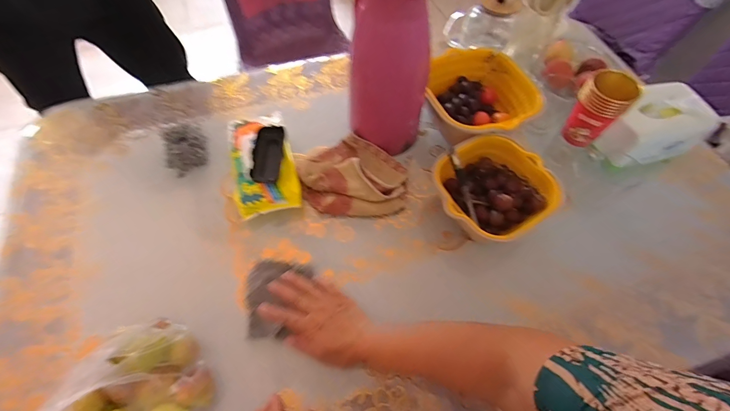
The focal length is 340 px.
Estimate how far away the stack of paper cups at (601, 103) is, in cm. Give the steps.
Opposite edges: (563, 139), (628, 74)
True size ~ 15.0 cm
Size in pixels = sqrt((628 - 563)**2 + (139 - 74)**2) = 92 px
Depth = focal length * true size / size in pixels = 340 * 15.0 / 92 = 55.4 cm
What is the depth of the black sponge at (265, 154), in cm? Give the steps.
Opposite edges: (270, 125), (264, 183)
True size ~ 9.9 cm
Size in pixels = sqrt((270 - 264)**2 + (183 - 125)**2) = 58 px
Depth = focal length * true size / size in pixels = 340 * 9.9 / 58 = 58.0 cm
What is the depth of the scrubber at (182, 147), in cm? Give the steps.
Opposite edges: (181, 123), (181, 177)
True size ~ 9.8 cm
Size in pixels = 177 - 123 = 54 px
Depth = focal length * true size / size in pixels = 340 * 9.8 / 54 = 61.7 cm
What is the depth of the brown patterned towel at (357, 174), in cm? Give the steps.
Opposite edges: (297, 173), (407, 173)
True size ~ 19.8 cm
Size in pixels = 407 - 297 = 110 px
Depth = focal length * true size / size in pixels = 340 * 19.8 / 110 = 61.2 cm
